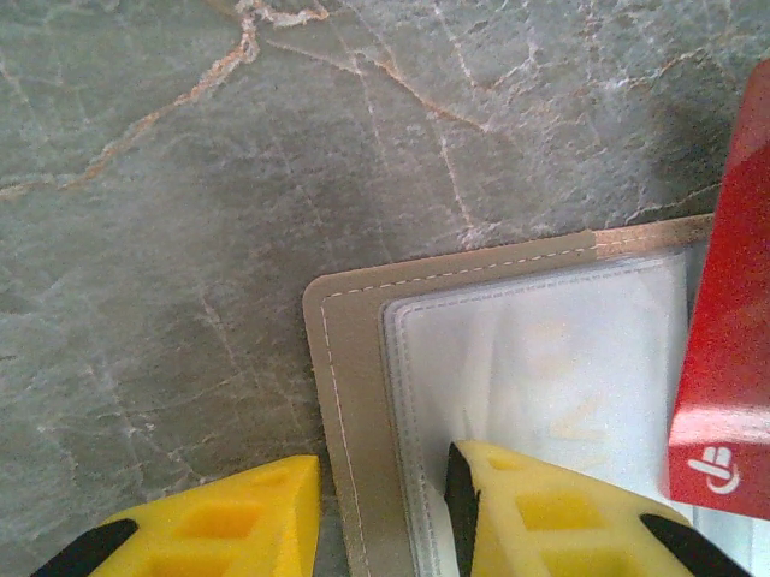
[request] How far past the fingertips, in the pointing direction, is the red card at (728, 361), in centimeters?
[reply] 0.6 centimeters.
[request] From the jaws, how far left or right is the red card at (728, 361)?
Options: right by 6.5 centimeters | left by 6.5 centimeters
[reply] right by 6.5 centimeters
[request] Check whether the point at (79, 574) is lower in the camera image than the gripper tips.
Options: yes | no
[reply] yes
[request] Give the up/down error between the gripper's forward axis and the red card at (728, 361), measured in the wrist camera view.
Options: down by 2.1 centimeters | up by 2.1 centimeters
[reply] up by 2.1 centimeters
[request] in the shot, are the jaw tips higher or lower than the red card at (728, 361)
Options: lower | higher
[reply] lower
